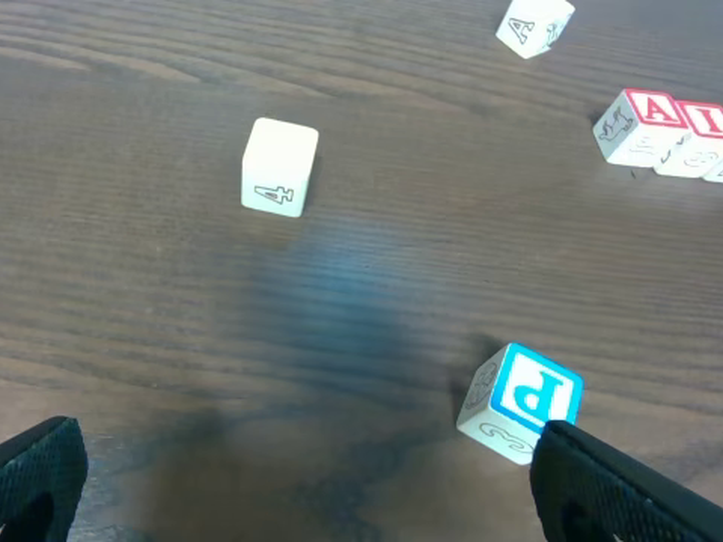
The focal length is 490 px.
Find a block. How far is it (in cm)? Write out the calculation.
Position in the image: (523, 393)
Edges: (496, 450), (546, 359)
Span in pixels = √((546 - 496)² + (450 - 359)²) = 104 px
Physical span ≈ 3.9 cm
Depth = focal length · physical span / span in pixels = 490 · 3.9 / 104 = 18.4 cm
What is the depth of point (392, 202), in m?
0.25
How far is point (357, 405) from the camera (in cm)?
19.2
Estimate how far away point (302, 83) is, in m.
0.29
